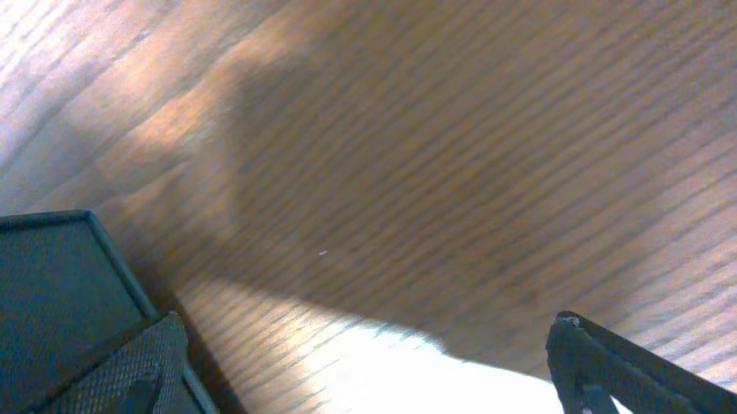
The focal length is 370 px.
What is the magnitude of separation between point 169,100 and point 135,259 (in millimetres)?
60

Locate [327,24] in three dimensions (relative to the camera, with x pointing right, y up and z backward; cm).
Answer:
(-1.1, 5.5, -11.4)

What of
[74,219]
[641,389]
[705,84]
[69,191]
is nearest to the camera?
[641,389]

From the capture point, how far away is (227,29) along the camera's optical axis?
4.81 inches

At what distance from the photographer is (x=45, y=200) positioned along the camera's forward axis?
14.7cm

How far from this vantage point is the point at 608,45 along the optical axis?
0.095 metres

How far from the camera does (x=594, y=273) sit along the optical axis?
9.9 cm

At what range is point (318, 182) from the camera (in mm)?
118

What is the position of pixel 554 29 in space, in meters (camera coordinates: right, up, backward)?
(0.050, 0.047, -0.098)

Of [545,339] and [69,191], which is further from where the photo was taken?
[69,191]

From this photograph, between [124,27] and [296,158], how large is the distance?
82mm

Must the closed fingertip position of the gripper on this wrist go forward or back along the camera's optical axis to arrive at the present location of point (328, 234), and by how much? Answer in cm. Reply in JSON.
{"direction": "forward", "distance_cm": 2.3}

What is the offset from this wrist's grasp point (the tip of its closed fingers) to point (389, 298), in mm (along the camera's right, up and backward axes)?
(8, 6, -19)

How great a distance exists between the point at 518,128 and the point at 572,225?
0.099ft

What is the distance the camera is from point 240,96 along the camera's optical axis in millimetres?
123

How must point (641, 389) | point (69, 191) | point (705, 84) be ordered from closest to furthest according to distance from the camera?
1. point (641, 389)
2. point (705, 84)
3. point (69, 191)

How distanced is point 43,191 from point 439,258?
0.511 ft

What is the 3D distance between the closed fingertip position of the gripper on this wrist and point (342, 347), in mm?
27

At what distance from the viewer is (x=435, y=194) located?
0.357 ft

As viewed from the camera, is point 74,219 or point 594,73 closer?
point 594,73

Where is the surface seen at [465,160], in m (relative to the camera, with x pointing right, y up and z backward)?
(0.029, 0.013, -0.106)

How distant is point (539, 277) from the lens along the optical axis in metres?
0.103

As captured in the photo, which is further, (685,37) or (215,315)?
(215,315)

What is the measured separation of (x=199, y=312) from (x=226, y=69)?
0.277 ft

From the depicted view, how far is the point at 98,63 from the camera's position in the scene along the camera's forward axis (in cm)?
13.6

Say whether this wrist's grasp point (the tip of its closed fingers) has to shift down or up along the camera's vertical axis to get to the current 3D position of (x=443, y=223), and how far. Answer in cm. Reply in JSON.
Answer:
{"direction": "up", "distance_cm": 3.0}

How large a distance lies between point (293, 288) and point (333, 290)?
0.014m
